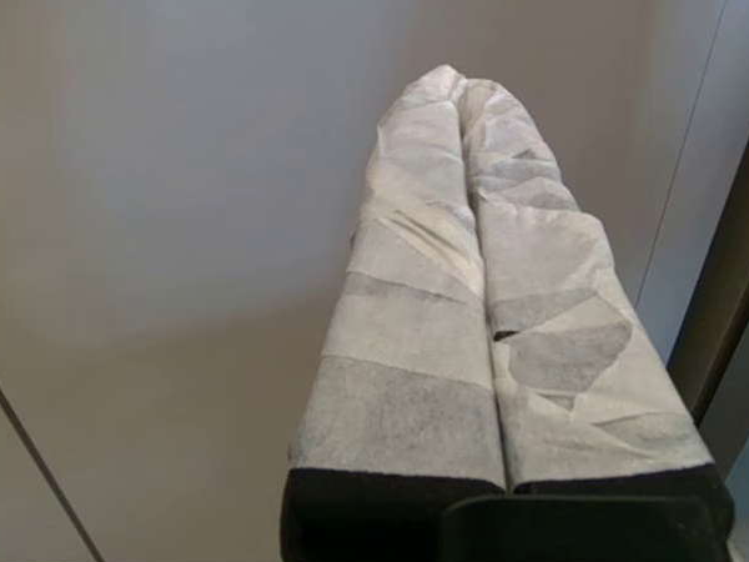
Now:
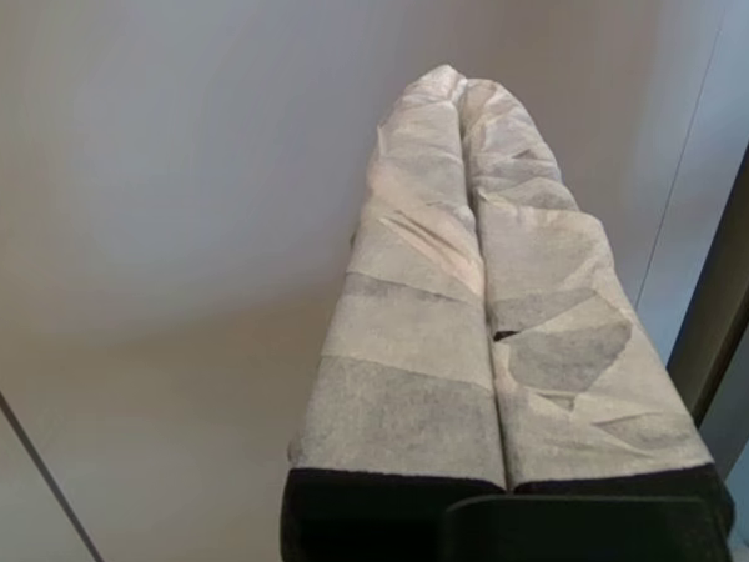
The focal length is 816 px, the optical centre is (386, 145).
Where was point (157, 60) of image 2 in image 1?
out of view
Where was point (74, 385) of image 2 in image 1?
[13, 258]
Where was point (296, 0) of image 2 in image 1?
out of view
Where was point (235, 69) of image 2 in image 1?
out of view
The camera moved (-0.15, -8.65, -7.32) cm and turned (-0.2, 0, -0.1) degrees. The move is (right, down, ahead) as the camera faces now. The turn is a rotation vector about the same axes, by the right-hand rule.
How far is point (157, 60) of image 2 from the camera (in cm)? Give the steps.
Match in image 1: out of view, so can't triangulate
Estimated depth: about 36.2 cm
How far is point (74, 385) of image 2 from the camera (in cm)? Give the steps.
Match in image 1: (13, 258)
Lens distortion: small
With the camera's turn undone = (13, 258) rotated by (0.2, 0, 0.1) degrees = (13, 254)
Disparity in y = 254 - 385 = -131 px
Pixels from centre = 254 - 145 = 109 px
Depth = (focal length * move down - pixels from centre * move ahead) / disparity = (816 * (-8.65) - 109 * (-7.32)) / (-131) = (-7058.4 - (-797.88)) / (-131) = -6260.52 / (-131) = 47.8 cm
